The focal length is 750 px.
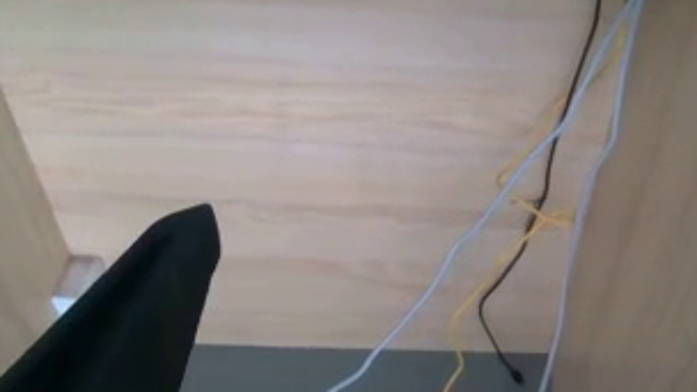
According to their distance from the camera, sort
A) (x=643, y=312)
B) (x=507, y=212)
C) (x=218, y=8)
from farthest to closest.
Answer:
1. (x=507, y=212)
2. (x=218, y=8)
3. (x=643, y=312)

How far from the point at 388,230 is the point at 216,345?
0.389 m

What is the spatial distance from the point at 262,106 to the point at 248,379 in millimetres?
473

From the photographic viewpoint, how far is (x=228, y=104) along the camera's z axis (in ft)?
3.123

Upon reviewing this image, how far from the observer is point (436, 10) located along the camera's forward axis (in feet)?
2.743

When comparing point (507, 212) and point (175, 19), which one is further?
point (507, 212)

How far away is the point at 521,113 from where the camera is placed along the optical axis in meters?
0.905

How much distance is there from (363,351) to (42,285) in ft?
1.537

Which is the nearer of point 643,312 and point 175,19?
point 643,312

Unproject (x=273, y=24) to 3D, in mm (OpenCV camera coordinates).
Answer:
(-76, -185, 874)

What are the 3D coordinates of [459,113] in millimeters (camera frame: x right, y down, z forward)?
(135, -97, 917)

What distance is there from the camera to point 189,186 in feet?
3.433

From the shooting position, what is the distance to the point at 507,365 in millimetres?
1180

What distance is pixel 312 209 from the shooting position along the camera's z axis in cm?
104.9

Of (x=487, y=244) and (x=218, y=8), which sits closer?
(x=218, y=8)

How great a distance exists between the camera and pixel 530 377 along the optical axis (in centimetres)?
116.2

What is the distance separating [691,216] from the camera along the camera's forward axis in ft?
2.030

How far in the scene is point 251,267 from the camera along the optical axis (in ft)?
3.728

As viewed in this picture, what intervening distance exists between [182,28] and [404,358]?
1.988 ft

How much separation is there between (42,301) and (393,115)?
52.8 cm

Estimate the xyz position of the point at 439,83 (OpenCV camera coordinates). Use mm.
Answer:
(108, -128, 894)

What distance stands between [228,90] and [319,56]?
12.2 centimetres

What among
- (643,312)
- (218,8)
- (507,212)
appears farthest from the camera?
(507,212)
